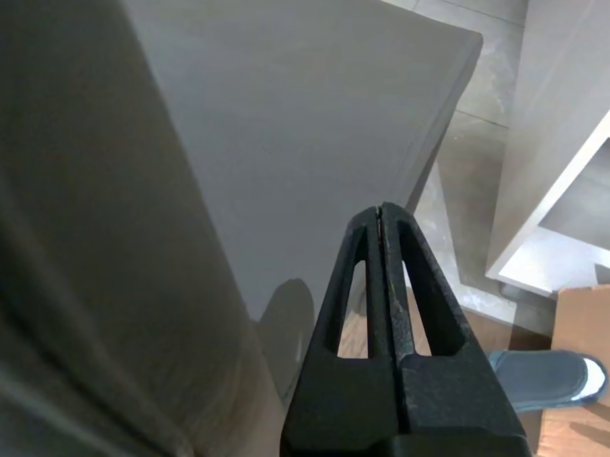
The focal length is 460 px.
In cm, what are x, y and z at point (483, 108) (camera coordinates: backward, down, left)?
(-120.6, -32.6, -48.6)

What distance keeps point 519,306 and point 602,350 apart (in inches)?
9.82

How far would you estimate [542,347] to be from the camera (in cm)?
82.7

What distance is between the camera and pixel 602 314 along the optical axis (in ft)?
2.191

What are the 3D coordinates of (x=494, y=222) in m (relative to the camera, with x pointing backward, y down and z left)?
(-0.982, -0.014, -0.420)

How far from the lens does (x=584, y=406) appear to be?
58.3cm

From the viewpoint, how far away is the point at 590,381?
57.4 cm

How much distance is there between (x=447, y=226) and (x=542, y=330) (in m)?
0.280

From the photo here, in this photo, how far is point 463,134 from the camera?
3.739 ft

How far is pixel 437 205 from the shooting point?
1001 mm

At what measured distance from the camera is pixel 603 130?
0.538 metres

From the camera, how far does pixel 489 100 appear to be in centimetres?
122.9

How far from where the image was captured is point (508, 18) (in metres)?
1.455

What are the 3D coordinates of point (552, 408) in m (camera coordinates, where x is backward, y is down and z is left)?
(-0.598, 0.247, -0.340)

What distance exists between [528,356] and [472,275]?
10.61 inches
